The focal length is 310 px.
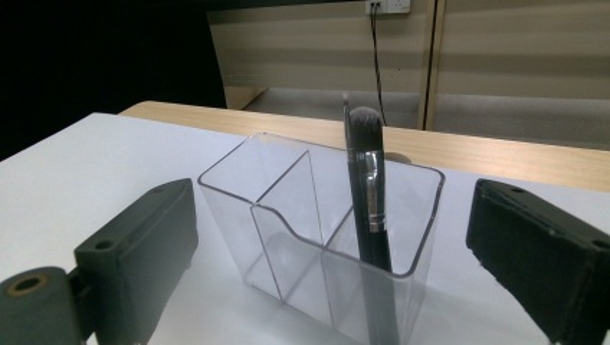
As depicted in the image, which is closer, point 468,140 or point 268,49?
point 468,140

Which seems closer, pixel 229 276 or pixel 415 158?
pixel 229 276

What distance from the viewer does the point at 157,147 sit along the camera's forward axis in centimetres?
43.5

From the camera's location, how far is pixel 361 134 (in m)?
0.17

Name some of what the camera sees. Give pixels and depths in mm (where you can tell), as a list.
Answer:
- makeup brush (370, 201): 172 mm
- clear organizer (324, 232)

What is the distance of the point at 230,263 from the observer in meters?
0.26

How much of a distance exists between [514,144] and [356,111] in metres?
0.29

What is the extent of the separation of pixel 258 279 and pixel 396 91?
136.4 centimetres

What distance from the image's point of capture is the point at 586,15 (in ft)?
3.35

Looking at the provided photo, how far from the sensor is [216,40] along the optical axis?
5.464 ft

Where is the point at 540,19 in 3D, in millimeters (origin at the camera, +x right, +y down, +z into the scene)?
(821, -532, 1074)

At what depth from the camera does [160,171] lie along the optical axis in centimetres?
38.3

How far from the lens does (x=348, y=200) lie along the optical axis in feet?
0.70

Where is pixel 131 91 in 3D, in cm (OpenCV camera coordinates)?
(-58.9, -27.9, 106.3)

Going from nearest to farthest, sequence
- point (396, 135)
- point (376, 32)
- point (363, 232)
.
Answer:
point (363, 232) < point (396, 135) < point (376, 32)

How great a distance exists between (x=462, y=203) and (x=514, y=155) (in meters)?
0.13

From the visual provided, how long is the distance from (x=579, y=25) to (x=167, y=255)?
1452mm

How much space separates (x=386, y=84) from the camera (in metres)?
1.43
